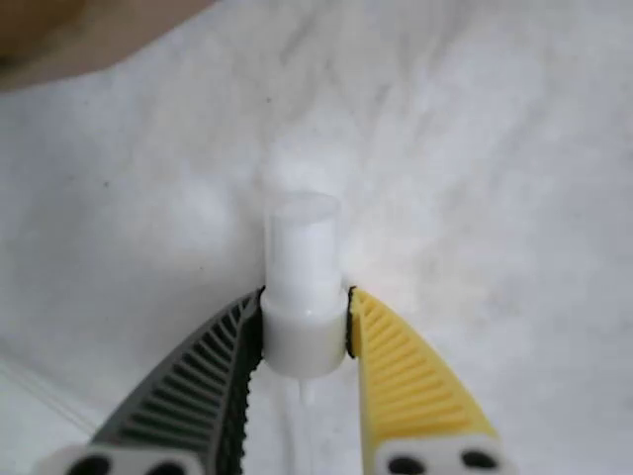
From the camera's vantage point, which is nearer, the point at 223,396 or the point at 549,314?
the point at 223,396

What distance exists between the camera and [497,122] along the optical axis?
10.7cm

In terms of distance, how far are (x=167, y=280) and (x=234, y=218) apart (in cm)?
2.7

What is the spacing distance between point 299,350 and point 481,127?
2.81 inches

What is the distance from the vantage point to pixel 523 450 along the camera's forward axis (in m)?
0.149

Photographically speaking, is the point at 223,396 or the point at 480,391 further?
the point at 480,391

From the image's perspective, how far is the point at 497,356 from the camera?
13.3 cm

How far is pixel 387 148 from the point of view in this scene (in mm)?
107

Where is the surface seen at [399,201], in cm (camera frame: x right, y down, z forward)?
(2.1, -1.0, 11.5)

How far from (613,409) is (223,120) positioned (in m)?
0.147

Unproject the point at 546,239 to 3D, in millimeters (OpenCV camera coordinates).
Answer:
(61, 0, 119)

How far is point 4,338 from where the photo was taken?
129mm

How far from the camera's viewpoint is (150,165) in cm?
11.1

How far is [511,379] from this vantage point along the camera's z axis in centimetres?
13.6

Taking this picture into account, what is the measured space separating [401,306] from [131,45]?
94 mm

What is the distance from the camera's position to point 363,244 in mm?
117

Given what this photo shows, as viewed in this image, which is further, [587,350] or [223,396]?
[587,350]

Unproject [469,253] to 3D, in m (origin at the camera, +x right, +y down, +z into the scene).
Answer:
(0.041, 0.004, 0.121)

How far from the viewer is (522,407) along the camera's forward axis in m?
0.141

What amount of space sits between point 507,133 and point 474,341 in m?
0.060

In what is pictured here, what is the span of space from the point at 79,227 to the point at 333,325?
7.1 centimetres
